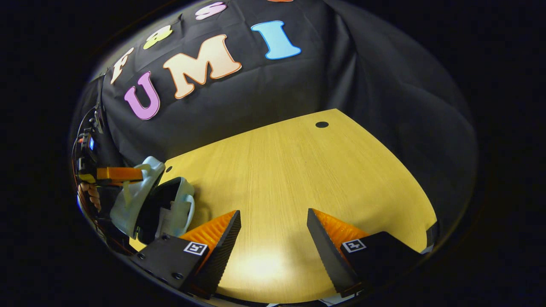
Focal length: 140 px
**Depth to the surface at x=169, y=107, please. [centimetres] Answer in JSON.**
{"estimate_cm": 59.3}

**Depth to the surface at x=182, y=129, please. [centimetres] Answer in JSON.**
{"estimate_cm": 70.3}

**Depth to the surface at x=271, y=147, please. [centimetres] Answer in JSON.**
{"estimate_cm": 53.2}

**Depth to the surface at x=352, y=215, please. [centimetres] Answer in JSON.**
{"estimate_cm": 23.4}

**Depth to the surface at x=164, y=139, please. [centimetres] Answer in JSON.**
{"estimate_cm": 71.7}

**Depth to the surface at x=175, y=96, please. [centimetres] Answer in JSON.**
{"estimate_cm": 55.7}

